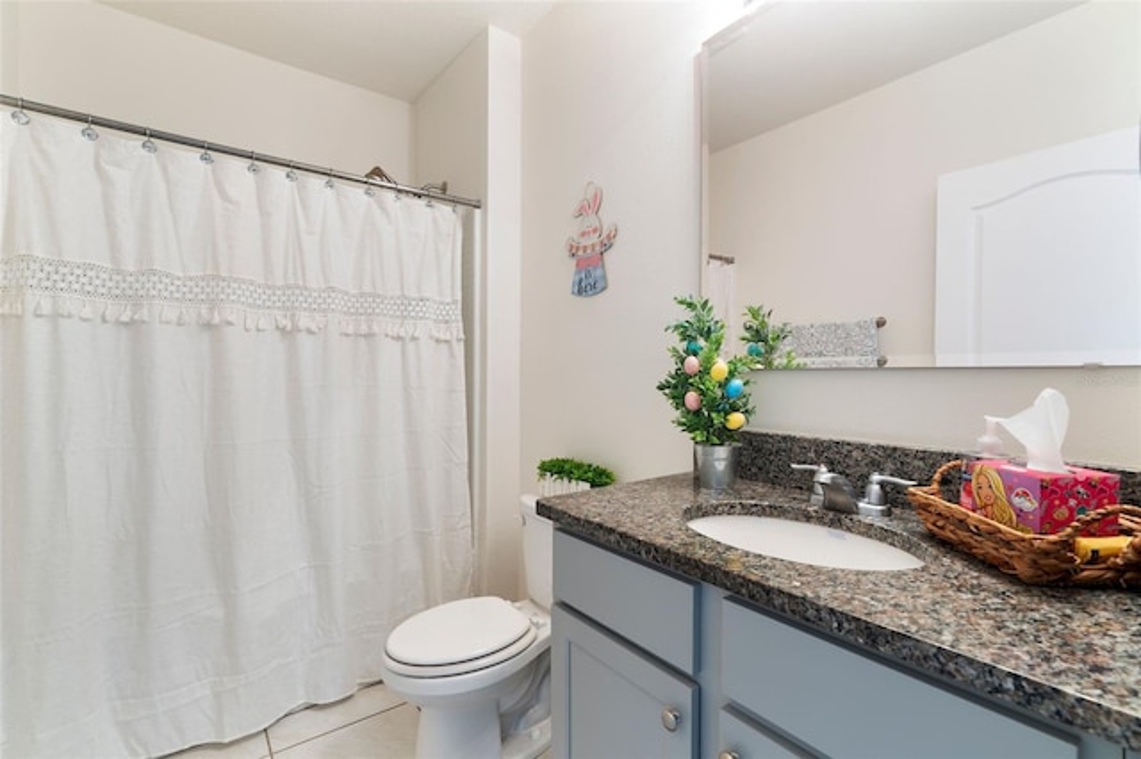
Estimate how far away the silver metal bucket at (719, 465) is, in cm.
117.8
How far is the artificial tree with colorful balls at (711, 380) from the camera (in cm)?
121.8
